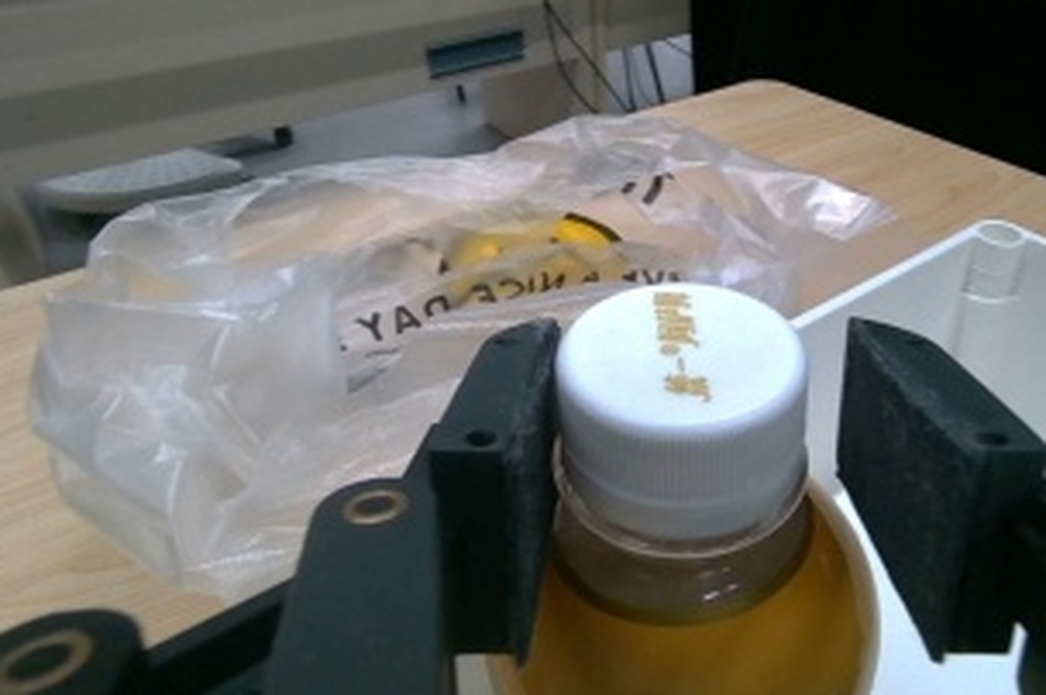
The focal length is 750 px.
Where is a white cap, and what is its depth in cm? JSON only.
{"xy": [679, 356], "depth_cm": 9.0}
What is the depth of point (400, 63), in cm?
141.9
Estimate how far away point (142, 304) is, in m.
0.235
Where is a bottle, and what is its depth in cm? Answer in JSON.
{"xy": [707, 614], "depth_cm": 8.8}
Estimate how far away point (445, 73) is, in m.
1.478
